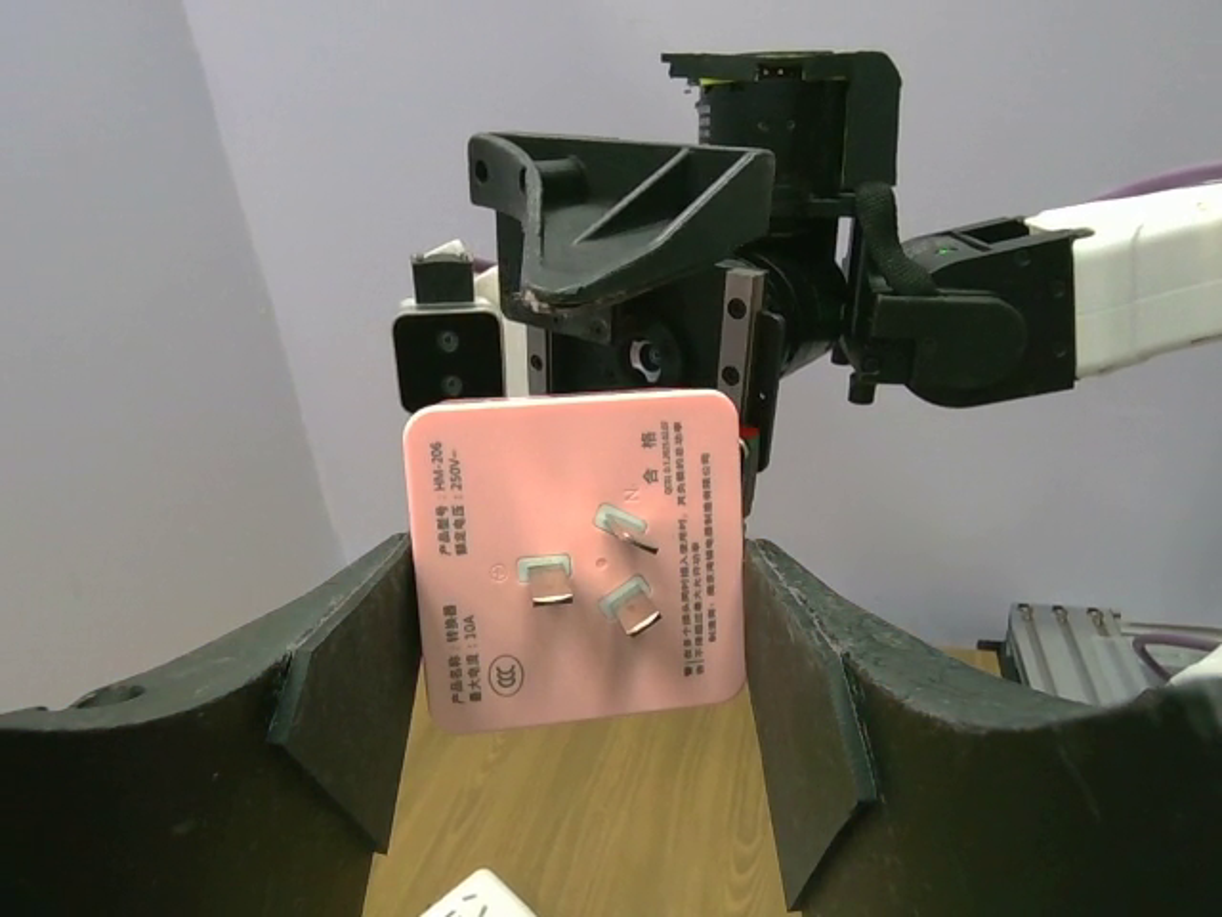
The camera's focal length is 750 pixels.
(1) Let's figure out how wide the pink power strip is. Give it in centimeters.
Solution: roughly 5.9 cm
(2) Tell me how far into the scene the pink power strip sits, measured from the camera. Give it in centimeters.
Solution: roughly 13.5 cm
